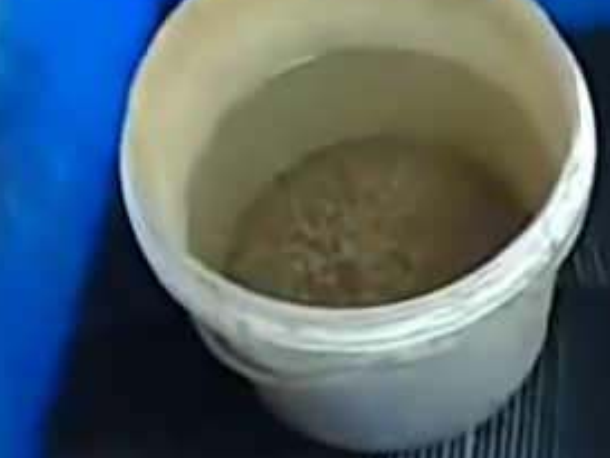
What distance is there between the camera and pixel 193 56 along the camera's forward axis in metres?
0.546

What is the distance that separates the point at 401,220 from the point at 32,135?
0.510ft

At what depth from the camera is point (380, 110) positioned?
0.609 metres

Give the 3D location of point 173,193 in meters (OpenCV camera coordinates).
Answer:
(-0.048, -0.013, 0.549)

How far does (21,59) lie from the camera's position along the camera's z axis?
0.608 metres

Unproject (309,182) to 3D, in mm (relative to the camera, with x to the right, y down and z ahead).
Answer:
(2, -20, 643)

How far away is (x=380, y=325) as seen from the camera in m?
0.489

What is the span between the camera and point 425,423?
59.2cm

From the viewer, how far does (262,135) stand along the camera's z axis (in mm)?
597

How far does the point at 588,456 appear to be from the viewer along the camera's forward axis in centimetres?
60.7

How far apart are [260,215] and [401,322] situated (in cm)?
15.7

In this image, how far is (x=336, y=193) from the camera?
0.643 m

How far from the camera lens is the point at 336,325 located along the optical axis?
0.492 m

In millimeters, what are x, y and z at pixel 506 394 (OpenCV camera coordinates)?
(82, 67, 602)

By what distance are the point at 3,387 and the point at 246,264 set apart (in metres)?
0.109

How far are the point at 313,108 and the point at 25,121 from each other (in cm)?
11.6

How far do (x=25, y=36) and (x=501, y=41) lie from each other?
192mm
